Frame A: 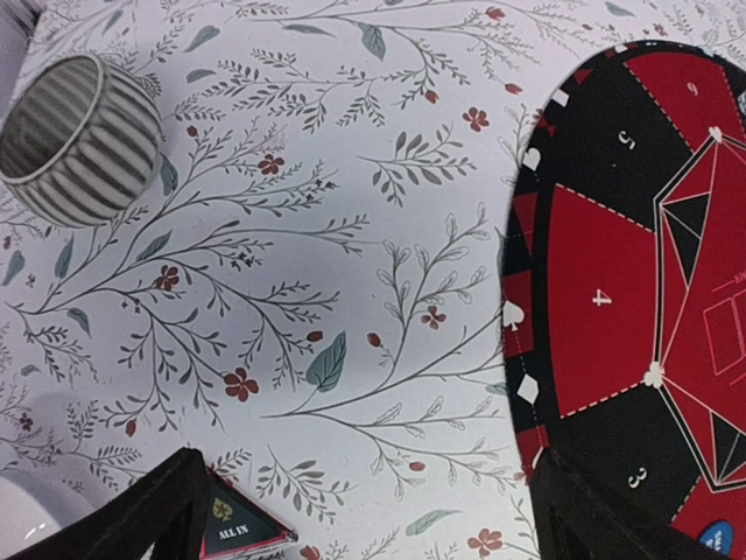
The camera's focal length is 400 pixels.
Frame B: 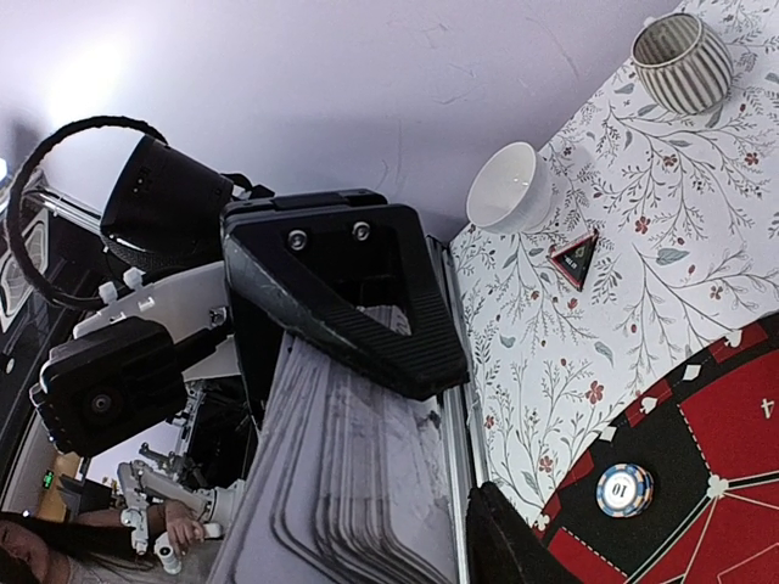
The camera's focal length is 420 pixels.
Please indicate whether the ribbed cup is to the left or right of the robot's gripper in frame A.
left
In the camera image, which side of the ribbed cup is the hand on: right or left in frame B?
left
